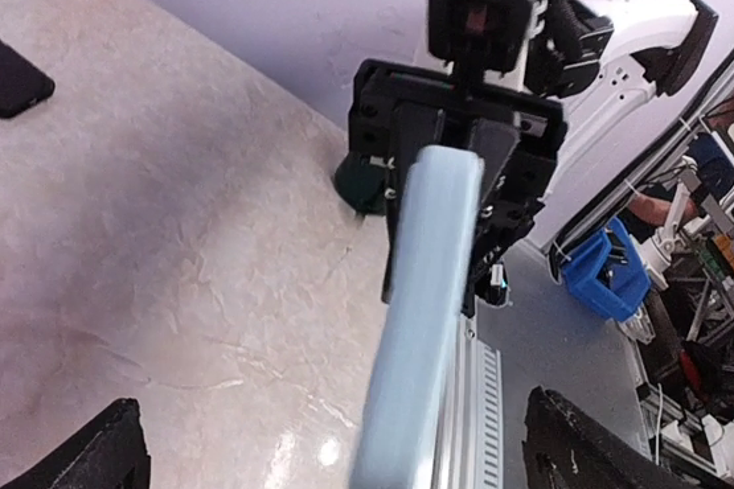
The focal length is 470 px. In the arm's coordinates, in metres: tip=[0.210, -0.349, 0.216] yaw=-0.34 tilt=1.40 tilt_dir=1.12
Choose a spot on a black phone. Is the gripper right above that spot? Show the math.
Black phone: at (0, 78)
Going straight down, the gripper lands at: (335, 426)
Error right in the picture ≈ -0.250 m
Error up in the picture ≈ 0.310 m
Picture right, in the arm's axes = (cos(yaw), sin(yaw)) = (cos(-0.34), sin(-0.34)) = (0.943, -0.333)
Picture up, in the arm's axes = (-sin(yaw), cos(yaw)) = (0.333, 0.943)
Move = error right × picture right + error up × picture up = -0.250 × (0.943, -0.333) + 0.310 × (0.333, 0.943) = (-0.133, 0.376) m
New position = tip + move = (0.210, -0.349) + (-0.133, 0.376) = (0.077, 0.027) m
Distance to move = √((-0.133)² + 0.376²) = 0.399 m
Lined up (within 0.02 m)? 0.399 ≥ 0.02, so no
